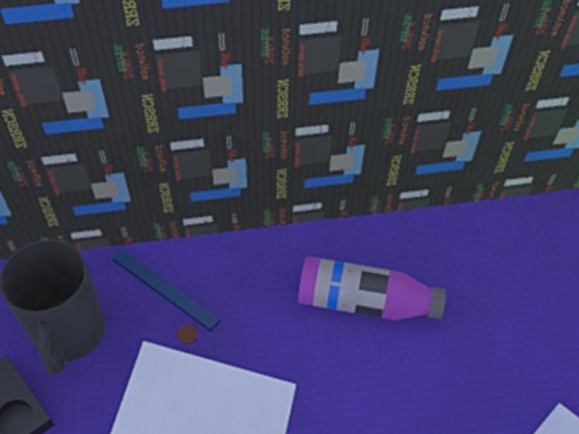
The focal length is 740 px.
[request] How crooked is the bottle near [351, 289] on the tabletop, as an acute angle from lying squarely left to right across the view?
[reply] 11°.
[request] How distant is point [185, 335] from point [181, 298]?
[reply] 1.6 in.
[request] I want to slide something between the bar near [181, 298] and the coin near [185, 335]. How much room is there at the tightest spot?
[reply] 0.2 in.
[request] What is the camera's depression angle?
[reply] 53°.
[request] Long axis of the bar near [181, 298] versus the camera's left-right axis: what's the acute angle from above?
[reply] 38°.
